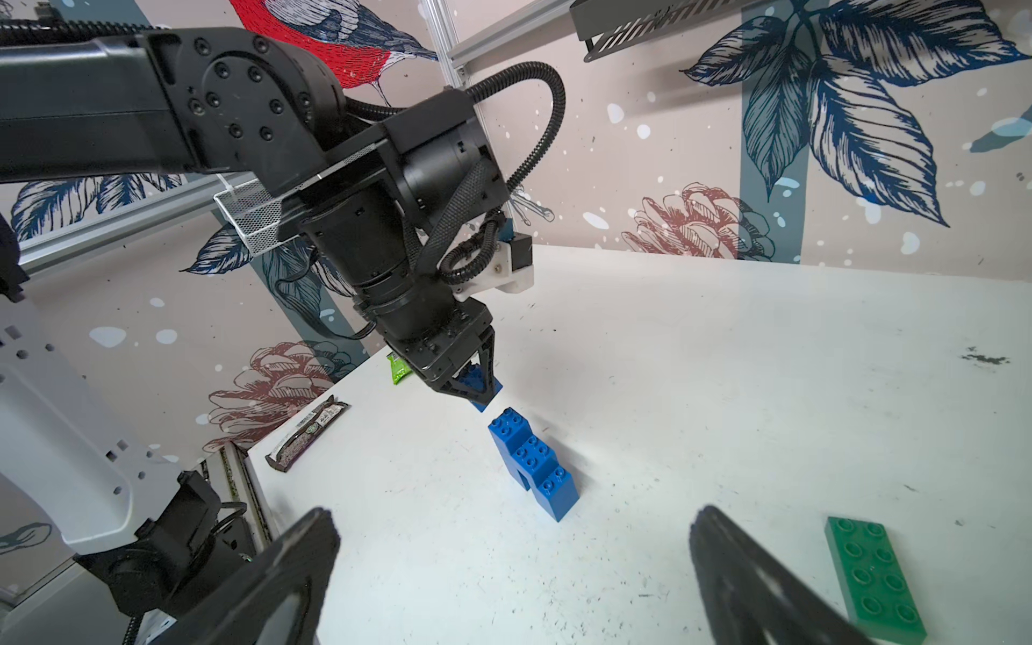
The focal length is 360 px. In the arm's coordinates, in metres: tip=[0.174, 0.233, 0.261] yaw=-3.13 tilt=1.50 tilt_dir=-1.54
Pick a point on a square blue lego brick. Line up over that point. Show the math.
Square blue lego brick: pixel (557, 495)
Spot straight below the gripper: below the image
Offset right in the image ≈ -0.027 m
Offset up in the image ≈ 0.159 m
Image right, in the arm's axes = (cos(yaw), sin(yaw)) = (cos(-3.13), sin(-3.13)) = (-1.000, -0.012)
Image up, in the arm's axes = (-sin(yaw), cos(yaw)) = (0.012, -1.000)
Move = offset right × image right + offset up × image up = -0.027 × (-1.000, -0.012) + 0.159 × (0.012, -1.000) = (0.029, -0.159) m
Target = tip + move = (0.174, 0.233) + (0.029, -0.159) = (0.203, 0.074) m
Distance to move = √(0.029² + (-0.159)²) = 0.162 m
Lined up before moving (within 0.02 m)? 0.162 ≥ 0.02, so no
